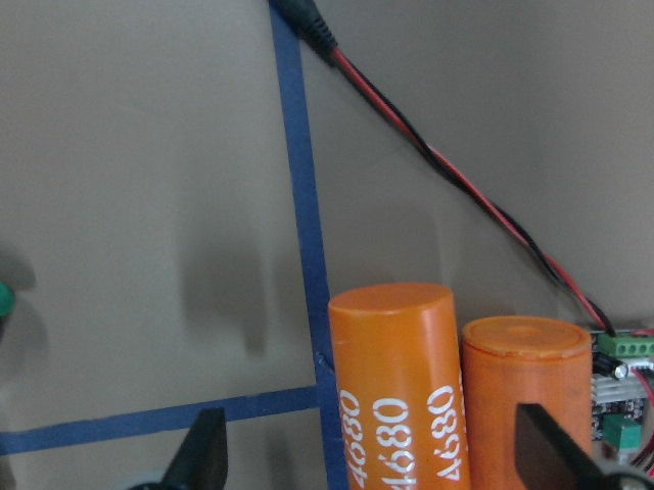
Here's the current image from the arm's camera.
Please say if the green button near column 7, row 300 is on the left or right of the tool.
left
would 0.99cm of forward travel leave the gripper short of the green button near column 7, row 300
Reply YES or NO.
YES
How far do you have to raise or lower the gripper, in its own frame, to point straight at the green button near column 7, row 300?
up 3.4cm
